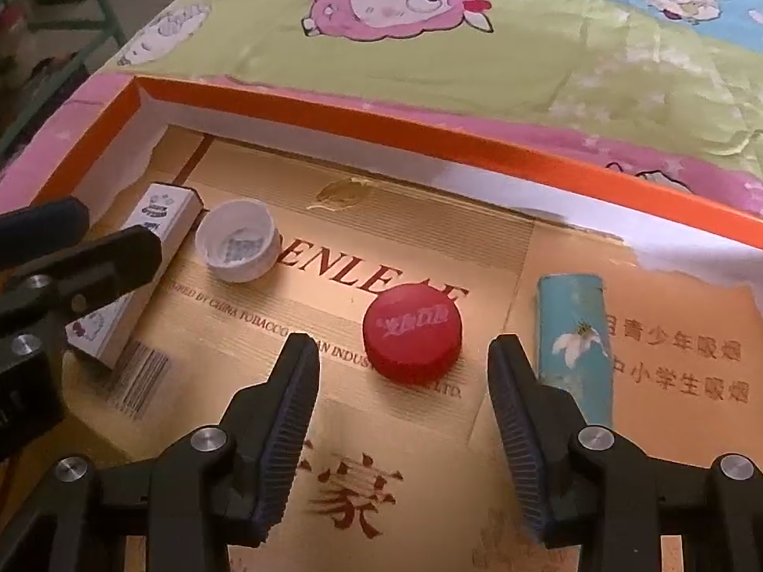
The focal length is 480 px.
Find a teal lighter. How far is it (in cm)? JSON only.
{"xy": [574, 341], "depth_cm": 13.2}
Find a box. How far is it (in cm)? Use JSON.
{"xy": [125, 322], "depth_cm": 14.5}
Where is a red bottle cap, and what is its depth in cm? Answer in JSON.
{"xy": [413, 332], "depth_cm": 13.6}
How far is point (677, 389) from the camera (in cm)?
13.0
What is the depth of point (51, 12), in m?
1.745
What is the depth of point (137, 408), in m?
0.133
